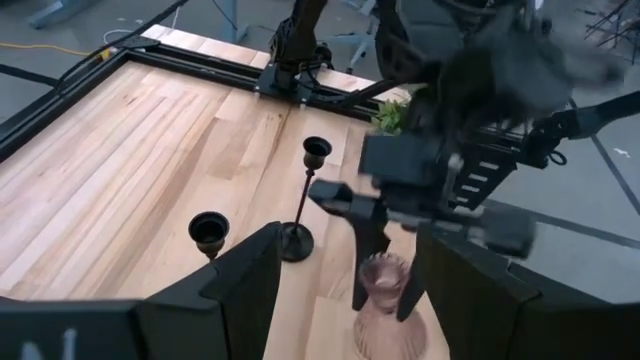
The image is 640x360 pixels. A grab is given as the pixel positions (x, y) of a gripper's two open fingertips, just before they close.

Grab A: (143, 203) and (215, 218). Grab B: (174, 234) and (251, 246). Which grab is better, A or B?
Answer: B

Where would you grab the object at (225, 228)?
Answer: [[179, 250], [241, 239]]

